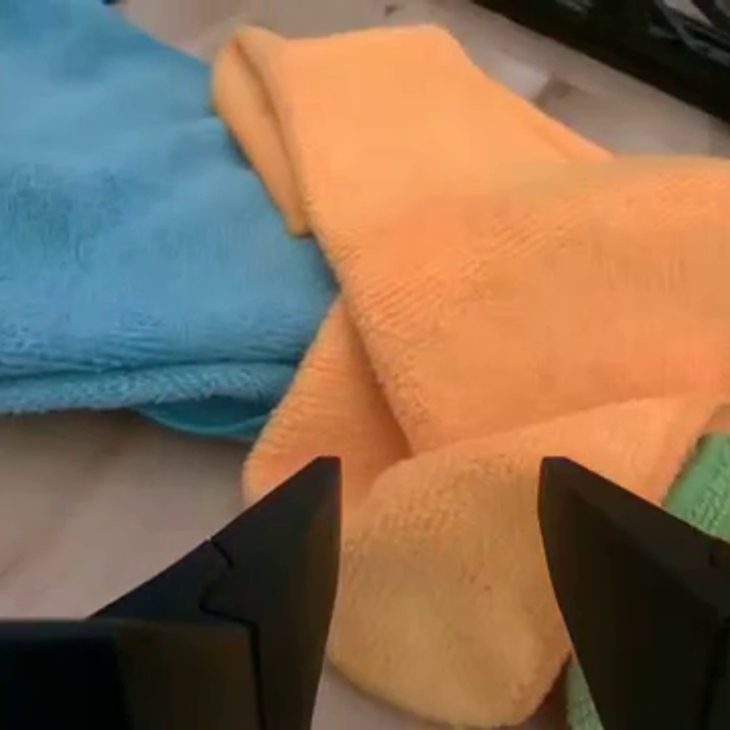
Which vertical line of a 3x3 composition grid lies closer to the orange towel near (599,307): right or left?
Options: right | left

right

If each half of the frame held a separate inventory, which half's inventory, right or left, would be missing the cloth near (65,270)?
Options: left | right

right

